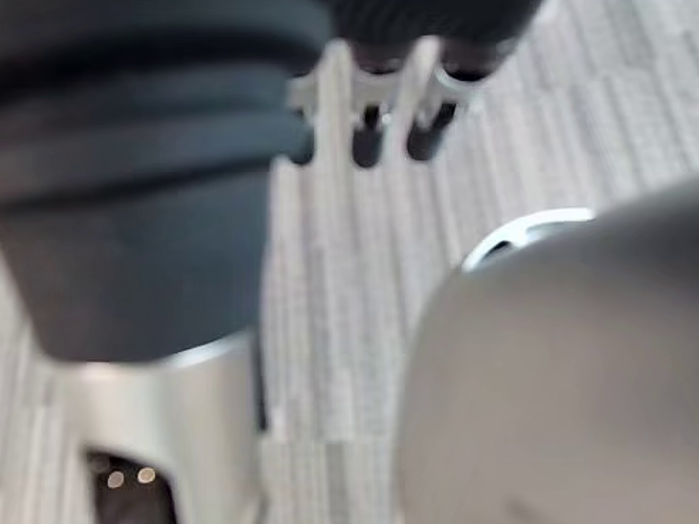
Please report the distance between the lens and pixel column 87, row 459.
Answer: 6.3 cm
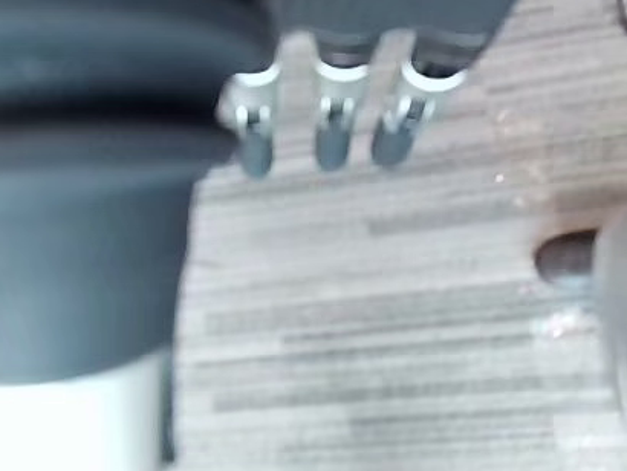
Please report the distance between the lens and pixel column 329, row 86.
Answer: 14.1 cm
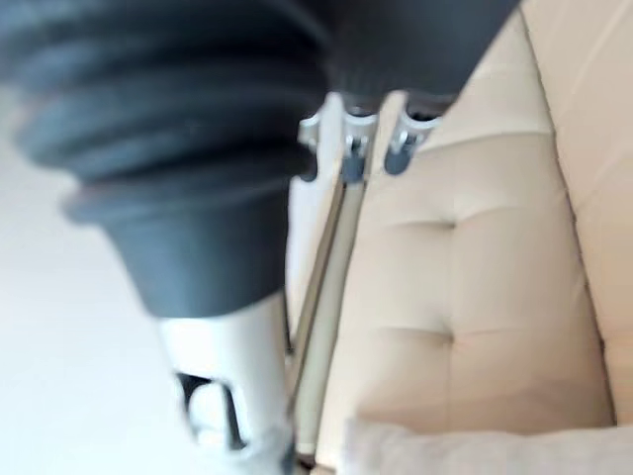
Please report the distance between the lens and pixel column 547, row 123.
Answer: 46.7 cm
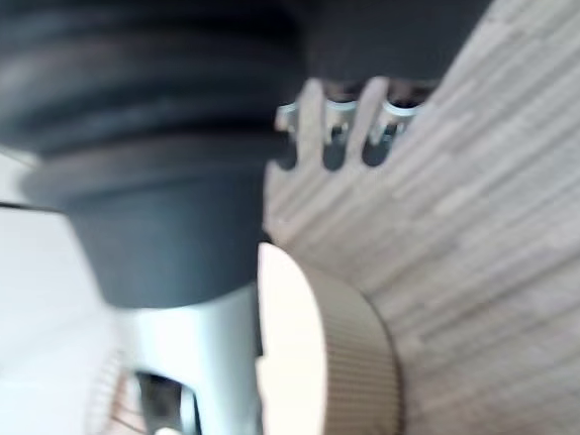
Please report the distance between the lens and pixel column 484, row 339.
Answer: 56.5 cm
